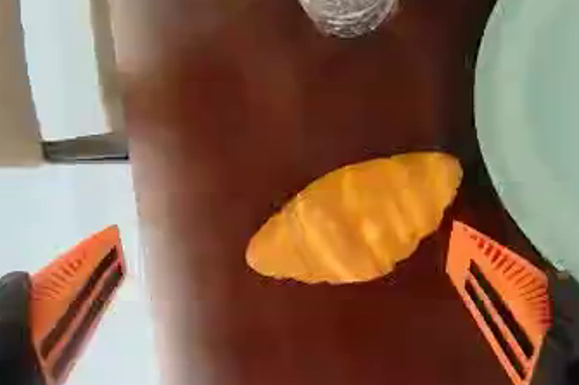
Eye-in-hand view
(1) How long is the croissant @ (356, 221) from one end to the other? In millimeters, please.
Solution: 130 mm
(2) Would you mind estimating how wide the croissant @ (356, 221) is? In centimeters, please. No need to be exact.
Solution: 7 cm
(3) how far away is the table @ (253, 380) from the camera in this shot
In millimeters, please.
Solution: 284 mm
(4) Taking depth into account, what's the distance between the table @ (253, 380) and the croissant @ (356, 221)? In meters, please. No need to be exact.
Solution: 0.15 m
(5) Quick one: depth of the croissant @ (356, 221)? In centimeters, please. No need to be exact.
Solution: 23 cm
